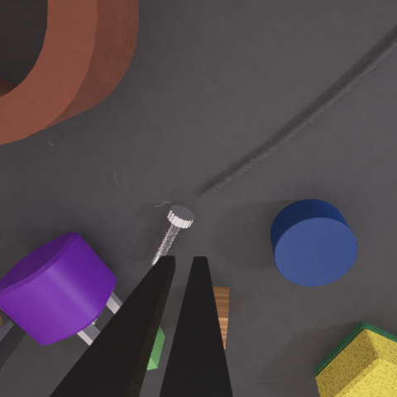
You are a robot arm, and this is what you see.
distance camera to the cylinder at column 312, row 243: 162 mm.
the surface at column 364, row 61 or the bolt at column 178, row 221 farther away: The bolt at column 178, row 221.
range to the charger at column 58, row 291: 167 mm.
